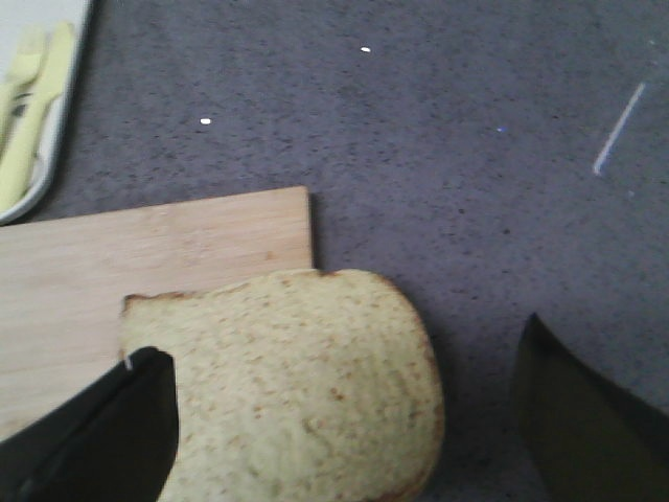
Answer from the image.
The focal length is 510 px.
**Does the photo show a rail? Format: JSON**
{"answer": false}

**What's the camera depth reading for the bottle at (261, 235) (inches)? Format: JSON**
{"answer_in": null}

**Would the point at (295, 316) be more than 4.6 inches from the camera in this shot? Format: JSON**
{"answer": true}

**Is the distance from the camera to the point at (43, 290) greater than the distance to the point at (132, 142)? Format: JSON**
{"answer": false}

